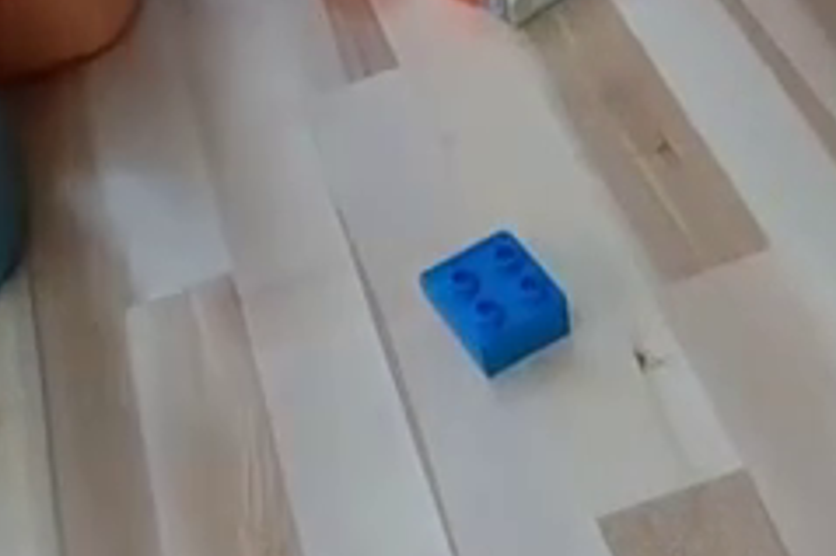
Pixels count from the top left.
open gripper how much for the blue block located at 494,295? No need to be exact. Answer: Approximately 4 centimetres
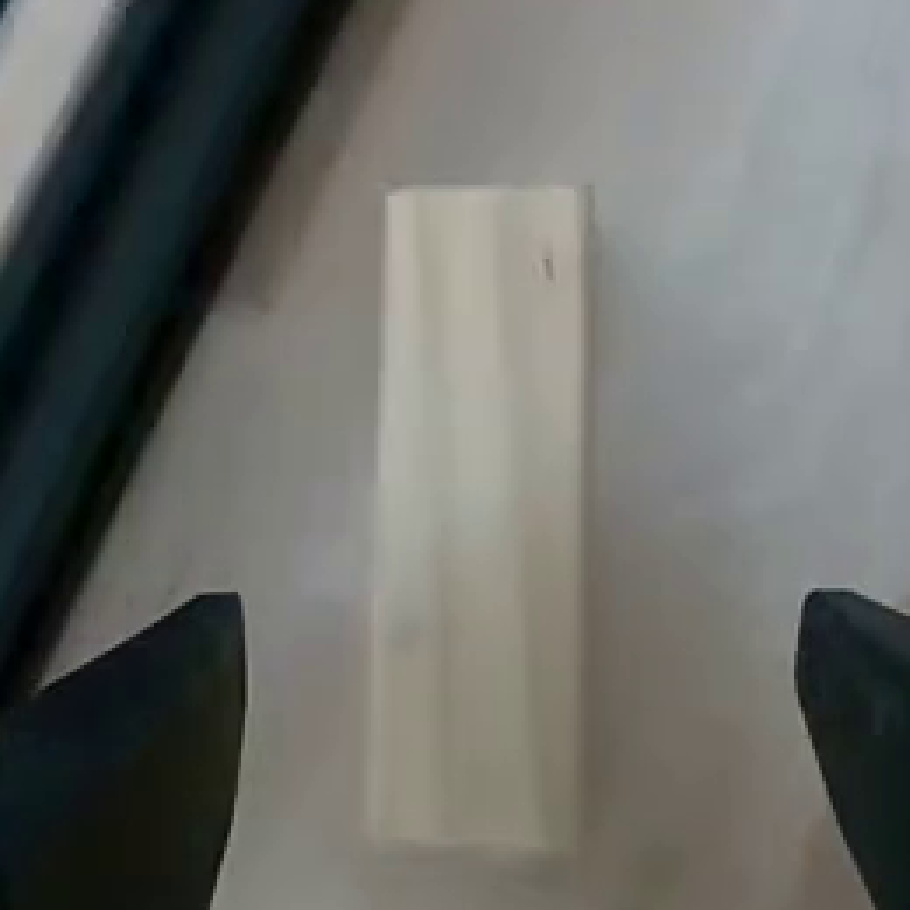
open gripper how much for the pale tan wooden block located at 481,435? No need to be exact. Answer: Approximately 2 centimetres
